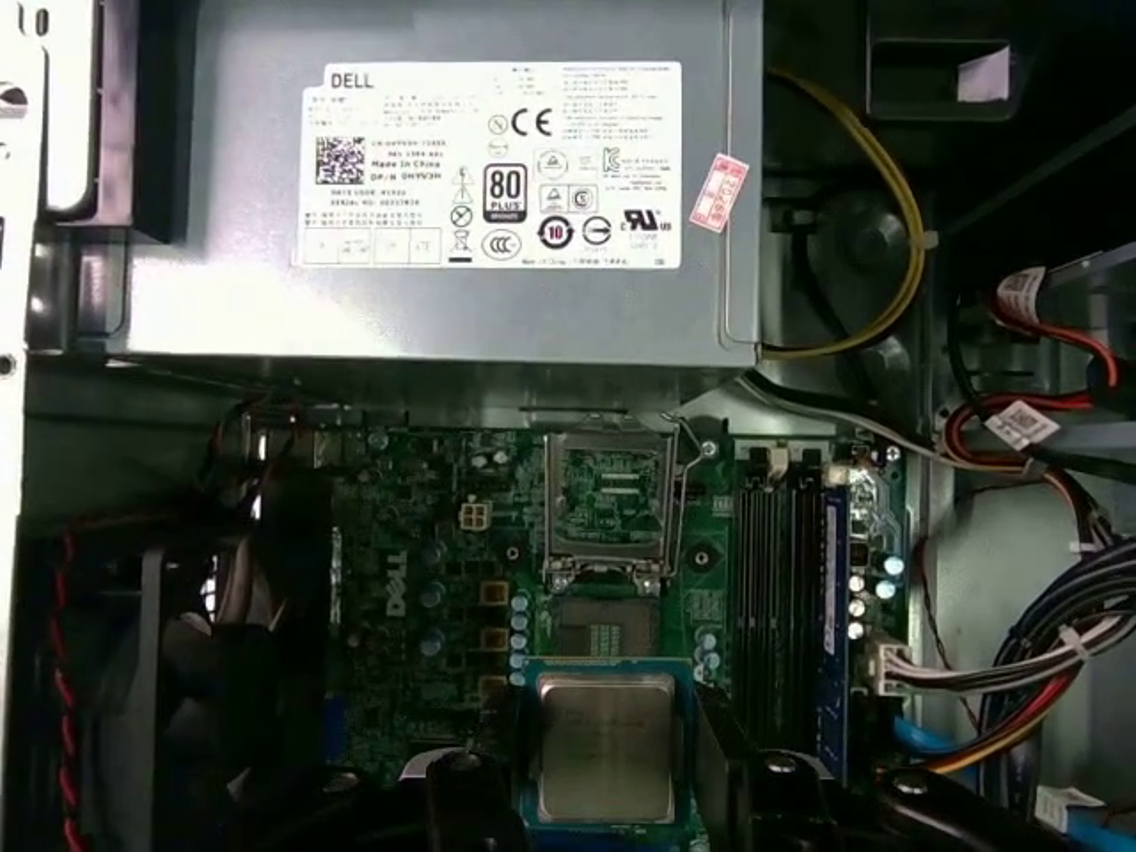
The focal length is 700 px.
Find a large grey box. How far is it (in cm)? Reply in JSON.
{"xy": [233, 178], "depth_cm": 14.3}
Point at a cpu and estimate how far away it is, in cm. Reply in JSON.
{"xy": [604, 748], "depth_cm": 15.0}
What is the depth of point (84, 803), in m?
0.136
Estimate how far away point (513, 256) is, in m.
0.141
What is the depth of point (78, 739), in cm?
13.6
